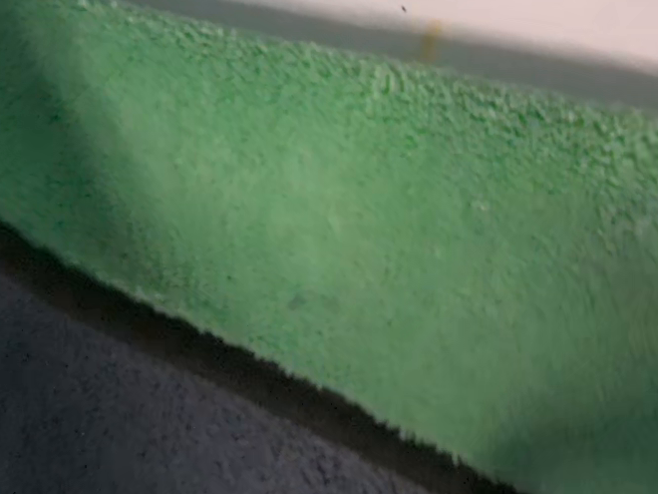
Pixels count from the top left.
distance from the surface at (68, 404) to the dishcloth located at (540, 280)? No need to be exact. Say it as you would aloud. Twelve centimetres.
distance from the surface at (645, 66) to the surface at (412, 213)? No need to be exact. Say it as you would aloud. Five centimetres.
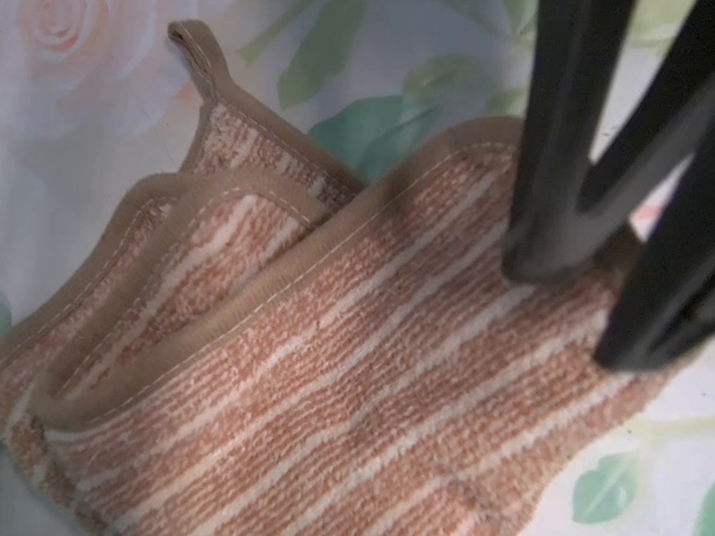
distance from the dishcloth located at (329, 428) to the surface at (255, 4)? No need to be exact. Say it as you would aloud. Fourteen centimetres.
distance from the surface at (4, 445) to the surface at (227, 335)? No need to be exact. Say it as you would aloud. Eight centimetres.
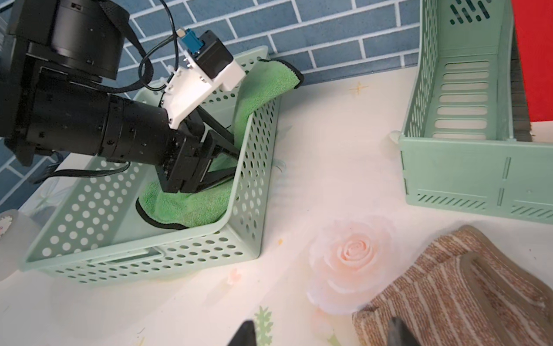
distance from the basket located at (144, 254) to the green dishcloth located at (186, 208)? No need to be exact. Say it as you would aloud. Ten centimetres.
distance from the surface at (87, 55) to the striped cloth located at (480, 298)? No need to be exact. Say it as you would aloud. Thirty-four centimetres.
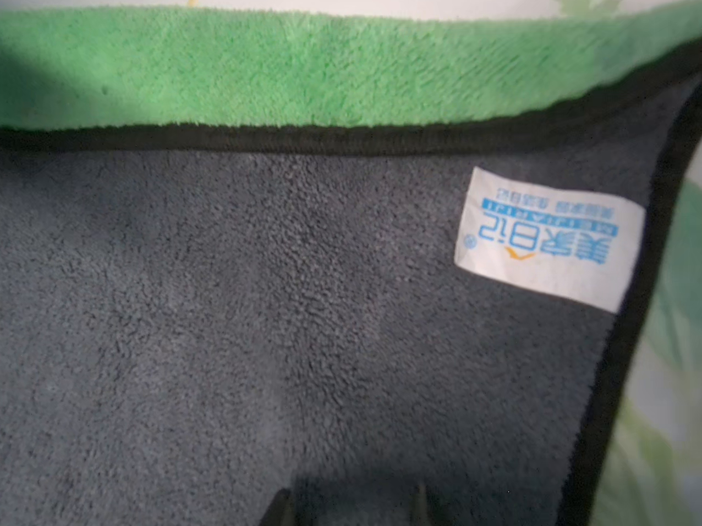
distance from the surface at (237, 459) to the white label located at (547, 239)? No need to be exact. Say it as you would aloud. Ten centimetres.
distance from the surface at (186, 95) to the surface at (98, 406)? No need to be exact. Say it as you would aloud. Ten centimetres.
